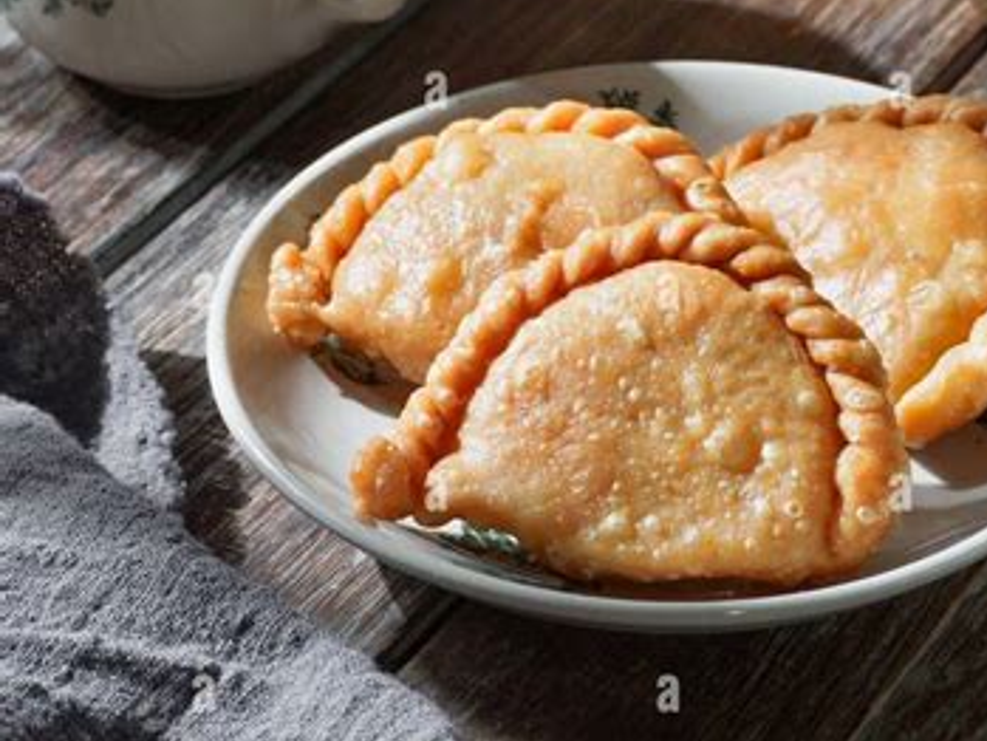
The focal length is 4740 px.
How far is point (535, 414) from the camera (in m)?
0.877
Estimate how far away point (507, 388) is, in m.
0.881
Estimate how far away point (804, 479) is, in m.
0.871
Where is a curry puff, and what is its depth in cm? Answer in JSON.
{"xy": [651, 417], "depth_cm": 87.6}
